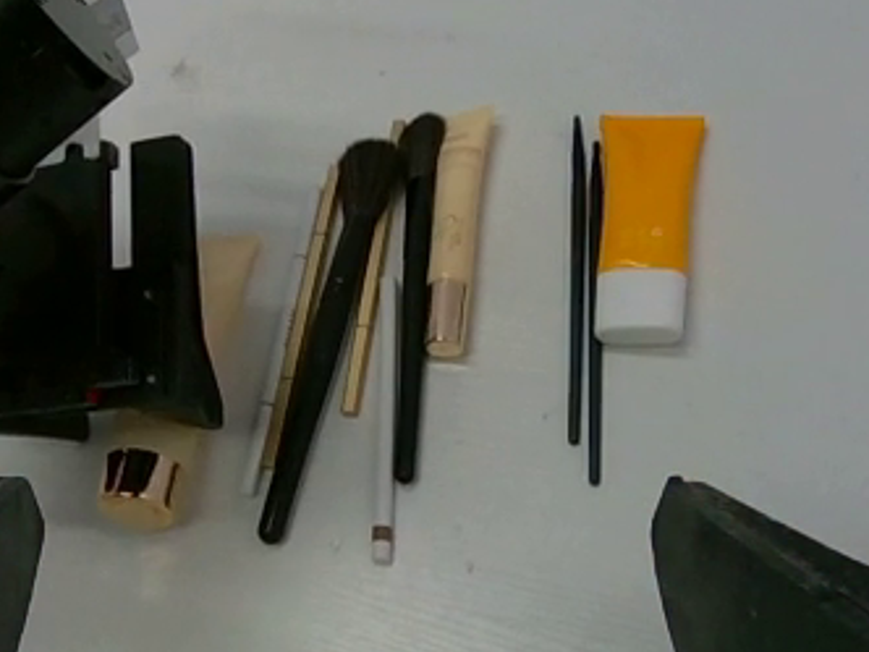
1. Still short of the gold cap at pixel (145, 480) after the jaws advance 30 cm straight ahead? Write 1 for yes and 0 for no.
0
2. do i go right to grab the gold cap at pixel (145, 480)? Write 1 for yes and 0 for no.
0
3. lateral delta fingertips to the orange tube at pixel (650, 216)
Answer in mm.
127 mm to the right
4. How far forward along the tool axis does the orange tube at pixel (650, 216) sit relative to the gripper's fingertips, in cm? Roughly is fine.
24 cm
